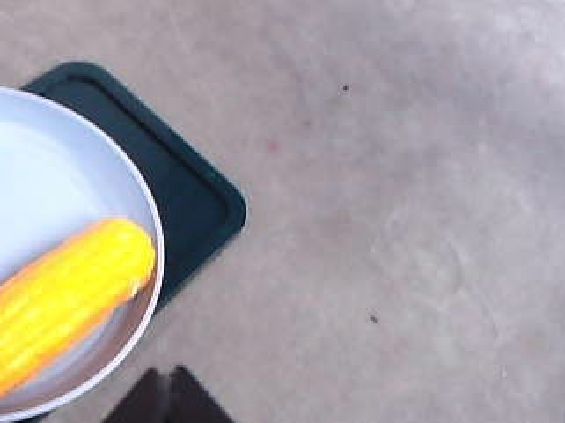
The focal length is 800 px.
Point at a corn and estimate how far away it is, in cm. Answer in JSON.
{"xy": [58, 296], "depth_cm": 40.4}
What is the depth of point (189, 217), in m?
0.502
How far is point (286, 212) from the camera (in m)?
0.527
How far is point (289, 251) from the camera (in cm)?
51.1
